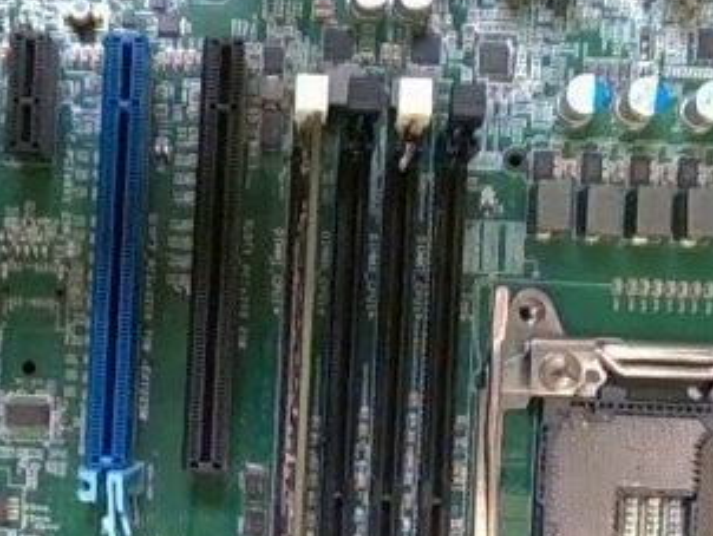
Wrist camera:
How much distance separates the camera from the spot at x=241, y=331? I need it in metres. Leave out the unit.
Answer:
0.199
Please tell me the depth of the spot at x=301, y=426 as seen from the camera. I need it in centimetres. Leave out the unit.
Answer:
19.5
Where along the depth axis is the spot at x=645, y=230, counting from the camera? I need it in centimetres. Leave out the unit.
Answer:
20.5
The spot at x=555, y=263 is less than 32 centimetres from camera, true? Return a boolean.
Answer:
true
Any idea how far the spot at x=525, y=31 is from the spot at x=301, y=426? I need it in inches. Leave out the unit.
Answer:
3.8
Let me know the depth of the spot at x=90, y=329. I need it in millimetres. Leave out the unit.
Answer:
193
